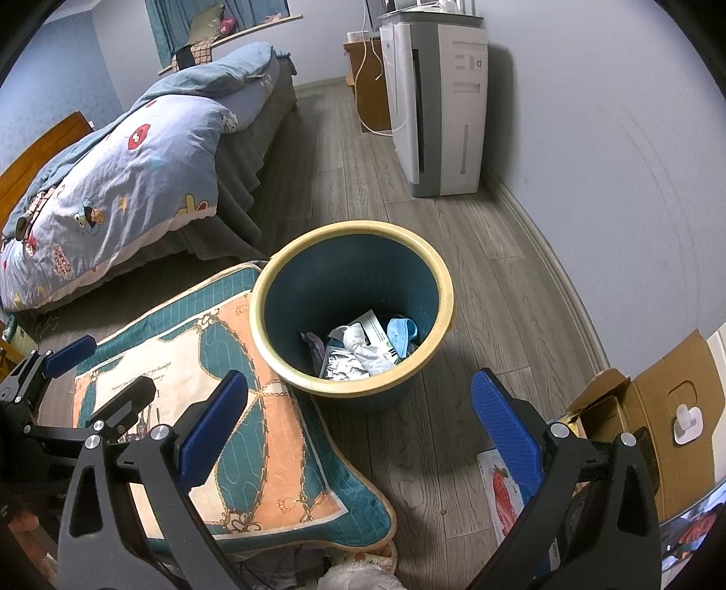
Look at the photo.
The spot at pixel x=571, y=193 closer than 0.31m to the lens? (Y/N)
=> N
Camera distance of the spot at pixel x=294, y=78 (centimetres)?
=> Estimated at 219.4cm.
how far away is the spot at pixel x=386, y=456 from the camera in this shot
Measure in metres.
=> About 0.451m.
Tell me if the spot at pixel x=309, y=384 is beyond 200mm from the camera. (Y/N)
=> Y
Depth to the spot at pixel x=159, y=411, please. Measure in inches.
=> The camera is 12.1in from the spot at pixel x=159, y=411.
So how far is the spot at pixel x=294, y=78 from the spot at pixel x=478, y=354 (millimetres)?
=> It comes to 3059mm.
